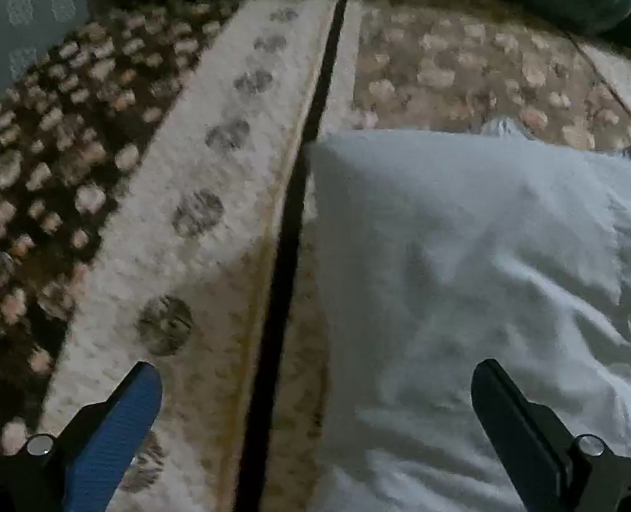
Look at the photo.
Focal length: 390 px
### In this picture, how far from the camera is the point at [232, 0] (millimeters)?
Maybe 618 millimeters.

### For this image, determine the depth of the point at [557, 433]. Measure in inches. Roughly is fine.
3 inches or so.

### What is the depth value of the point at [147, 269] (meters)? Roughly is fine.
Looks like 0.30 meters.

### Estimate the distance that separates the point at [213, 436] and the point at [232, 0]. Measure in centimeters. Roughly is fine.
74 centimeters or so.

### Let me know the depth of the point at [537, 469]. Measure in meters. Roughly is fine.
0.07 meters or so.

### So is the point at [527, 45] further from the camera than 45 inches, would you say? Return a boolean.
False

